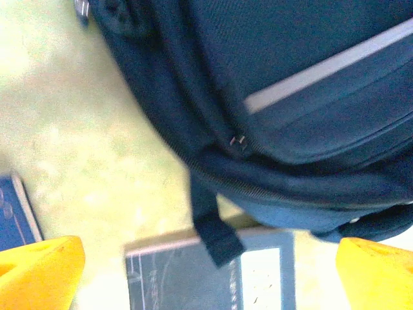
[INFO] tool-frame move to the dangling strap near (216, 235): right by 0.5 centimeters / down by 7.2 centimeters / forward by 6.6 centimeters
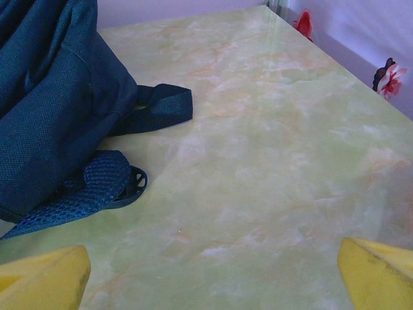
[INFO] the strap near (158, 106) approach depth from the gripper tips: 14.5 centimeters
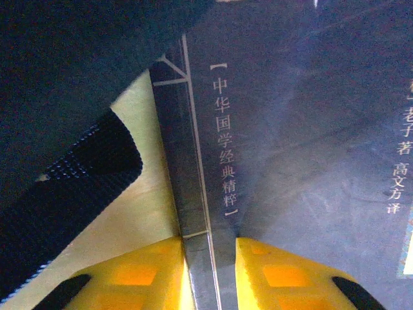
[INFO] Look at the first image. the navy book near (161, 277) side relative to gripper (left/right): left
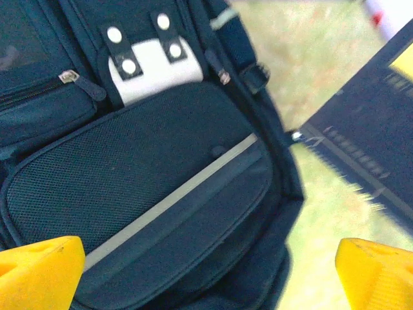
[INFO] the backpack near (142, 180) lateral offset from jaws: left by 6.1 centimeters
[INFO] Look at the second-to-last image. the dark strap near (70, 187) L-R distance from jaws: left by 3.2 centimeters
